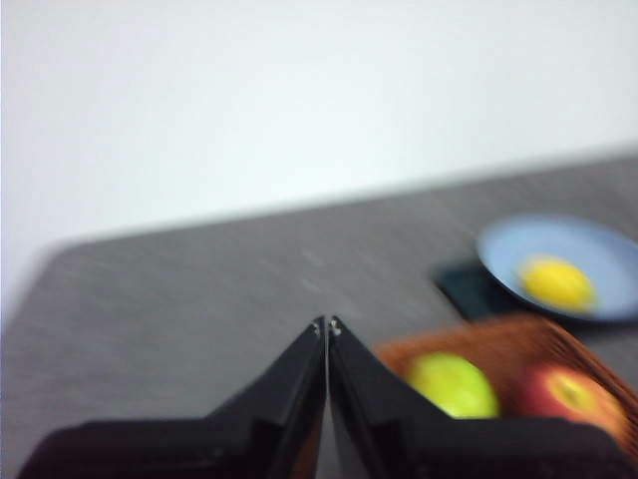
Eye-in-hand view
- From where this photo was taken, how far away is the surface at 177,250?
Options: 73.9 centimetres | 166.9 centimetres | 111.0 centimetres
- 73.9 centimetres
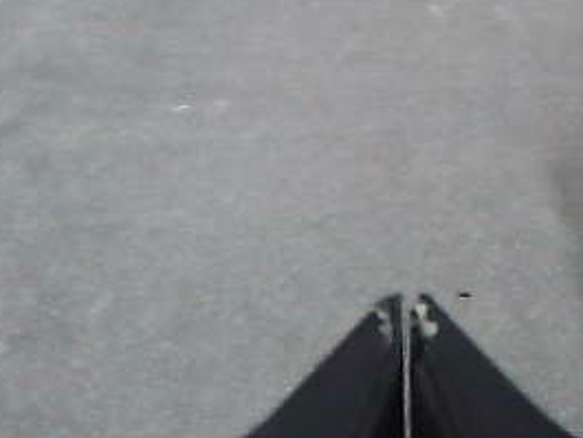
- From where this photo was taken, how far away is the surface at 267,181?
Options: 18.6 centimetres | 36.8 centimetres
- 36.8 centimetres
